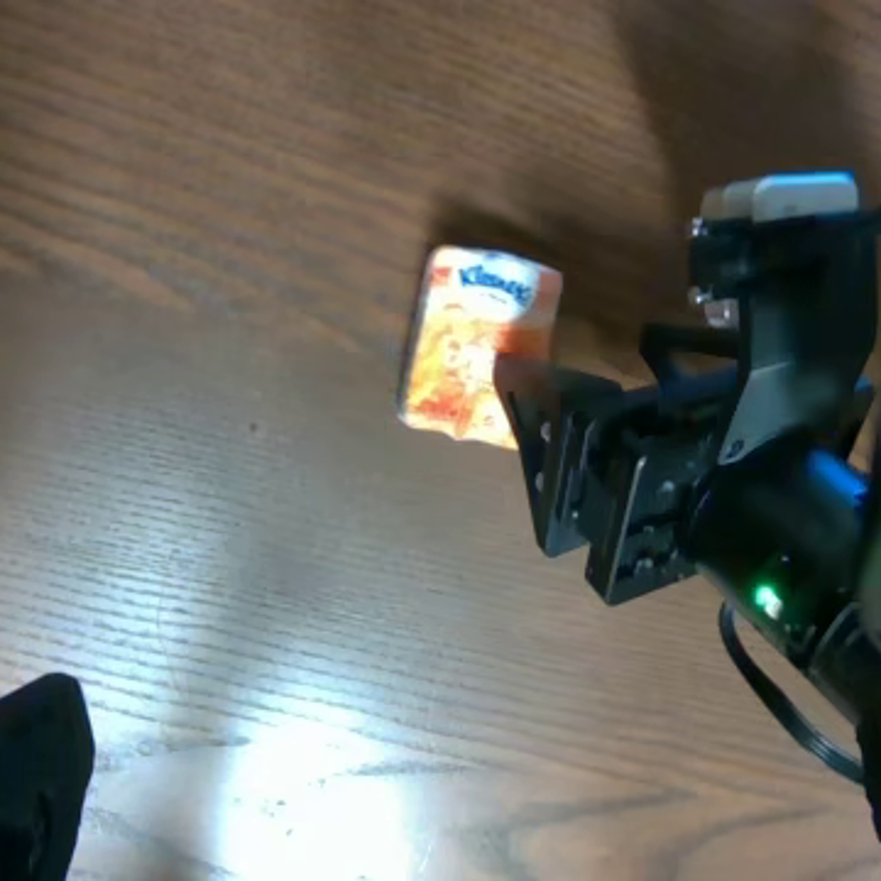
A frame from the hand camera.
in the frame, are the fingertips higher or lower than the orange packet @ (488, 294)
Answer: lower
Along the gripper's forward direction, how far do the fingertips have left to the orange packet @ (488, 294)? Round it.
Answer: ~23cm
